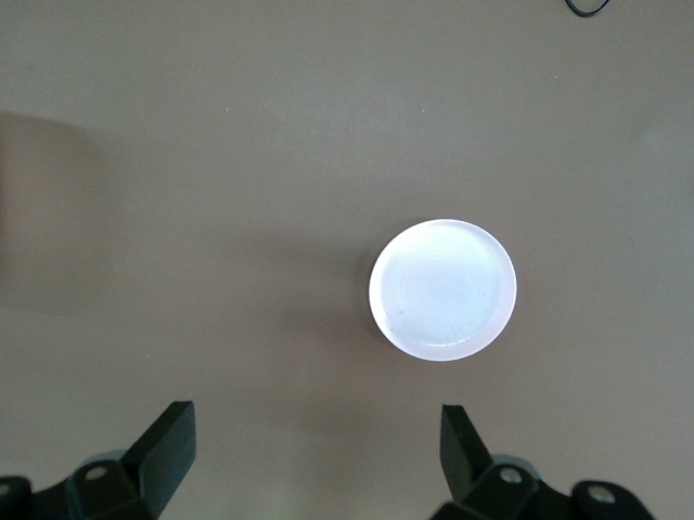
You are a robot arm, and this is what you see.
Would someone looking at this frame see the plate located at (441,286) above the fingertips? yes
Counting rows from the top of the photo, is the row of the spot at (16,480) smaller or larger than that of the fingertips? larger
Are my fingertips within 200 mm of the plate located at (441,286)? no
